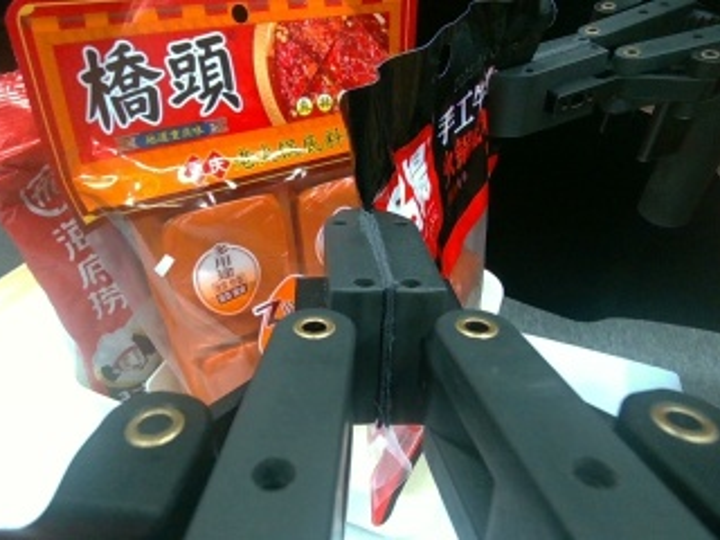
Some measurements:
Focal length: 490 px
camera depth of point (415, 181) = 13.9 centimetres
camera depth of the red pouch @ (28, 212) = 20.7 centimetres
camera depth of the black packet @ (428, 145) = 14.4 centimetres
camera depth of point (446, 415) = 8.0 centimetres
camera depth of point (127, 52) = 19.0 centimetres
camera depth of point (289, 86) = 23.2 centimetres
